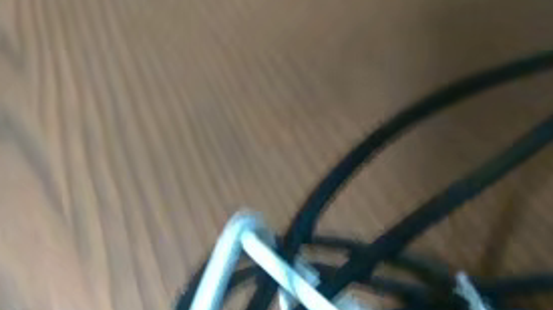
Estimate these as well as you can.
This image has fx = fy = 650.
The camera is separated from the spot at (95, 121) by 0.27 meters.
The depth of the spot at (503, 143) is 0.19 meters.
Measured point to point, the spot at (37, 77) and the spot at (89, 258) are 0.12 meters apart.
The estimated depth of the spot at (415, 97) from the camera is 0.21 meters.
